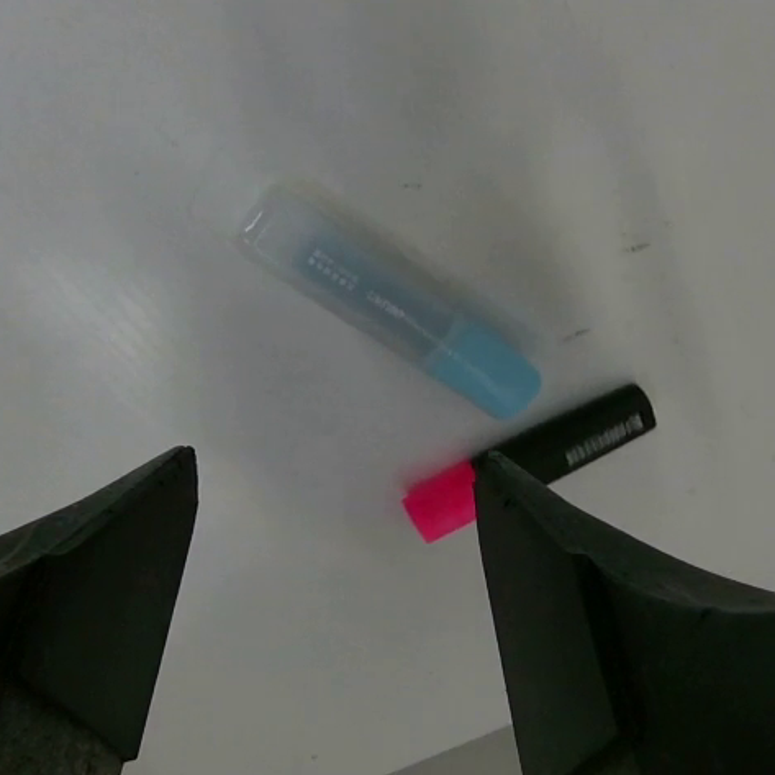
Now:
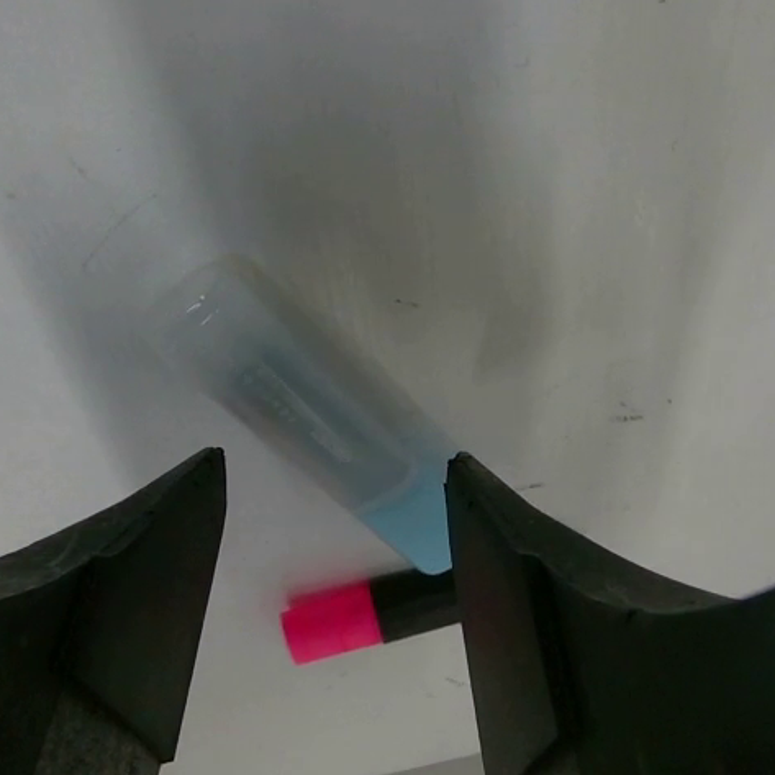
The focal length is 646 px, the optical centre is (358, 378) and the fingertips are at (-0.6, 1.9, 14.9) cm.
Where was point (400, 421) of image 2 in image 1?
[443, 290]
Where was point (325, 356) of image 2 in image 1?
[360, 236]
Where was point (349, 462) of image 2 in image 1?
[403, 318]
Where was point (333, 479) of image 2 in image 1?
[397, 337]
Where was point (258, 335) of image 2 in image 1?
[308, 230]
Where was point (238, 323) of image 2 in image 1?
[291, 223]
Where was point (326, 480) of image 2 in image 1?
[392, 340]
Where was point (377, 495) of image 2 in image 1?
[435, 342]
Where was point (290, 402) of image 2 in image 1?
[346, 274]
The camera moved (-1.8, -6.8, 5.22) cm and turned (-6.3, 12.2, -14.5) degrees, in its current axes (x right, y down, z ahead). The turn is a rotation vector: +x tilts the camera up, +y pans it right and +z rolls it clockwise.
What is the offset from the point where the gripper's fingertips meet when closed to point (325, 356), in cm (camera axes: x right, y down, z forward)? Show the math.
Match in image 1: (360, 236)
Lens distortion: small
Corrected for the turn = (360, 236) rotated by (6.3, -12.2, 14.5) degrees = (267, 144)
Parallax in y = 144 − 356 = -212 px
Pixels from centre = 144 − 378 = -234 px
Depth = (focal length × move down − pixels from centre × move ahead) ÷ parallax = (646 × (-6.8) − (-234) × 5.22) ÷ (-212) = (-4392.8 − (-1221.48)) ÷ (-212) = -3171.32 ÷ (-212) = 15.0 cm
Right of the camera = (x − centre x) × depth ÷ focal length = (325 − 358) × 15.0 ÷ 646 = -0.8 cm
Down from the camera = (y − centre y) × depth ÷ focal length = (356 − 378) × 15.0 ÷ 646 = -0.5 cm
Offset = (right, down, depth) − fingertips = (-0.8, -0.5, 15.0) − (-0.6, 1.9, 14.9) = (-0.2, -2.4, 0.1) cm
Is that point where the fingertips would close? no
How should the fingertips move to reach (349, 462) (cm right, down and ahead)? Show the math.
Match in image 1: (403, 318)
Lens distortion: small
Corrected for the turn = (403, 318) rotated by (6.3, -12.2, 14.5) degrees = (289, 241)
Parallax in y = 241 − 462 = -221 px
Pixels from centre = 241 − 378 = -137 px
Depth = (focal length × move down − pixels from centre × move ahead) ÷ parallax = (646 × (-6.8) − (-137) × 5.22) ÷ (-221) = (-4392.8 − (-715.14)) ÷ (-221) = -3677.66 ÷ (-221) = 16.6 cm
Right of the camera = (x − centre x) × depth ÷ focal length = (349 − 358) × 16.6 ÷ 646 = -0.2 cm
Down from the camera = (y − centre y) × depth ÷ focal length = (462 − 378) × 16.6 ÷ 646 = 2.2 cm
Offset = (right, down, depth) − fingertips = (-0.2, 2.2, 16.6) − (-0.6, 1.9, 14.9) = (0.4, 0.3, 1.7) cm
Is that point where the fingertips would close? maybe
